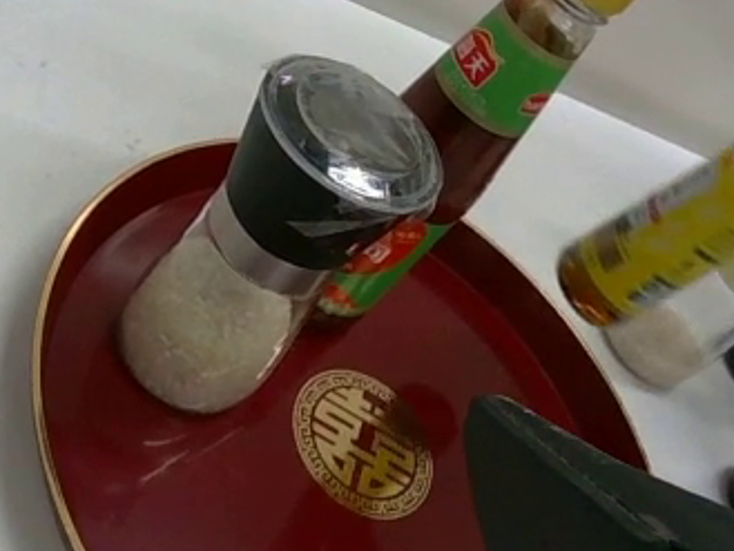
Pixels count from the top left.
larger camera distance the spot at (411, 168) or the spot at (668, 313) = the spot at (668, 313)
larger camera distance the spot at (474, 358) or the spot at (396, 21) = the spot at (396, 21)
larger camera distance the spot at (690, 92) or the spot at (371, 420) = the spot at (690, 92)
Euclidean distance the spot at (668, 313) to the spot at (396, 21) = 11.0 inches
the spot at (498, 119) distance from lens = 12.5 inches
point-to-point distance the spot at (411, 168)–the spot at (474, 358) = 7.9 inches
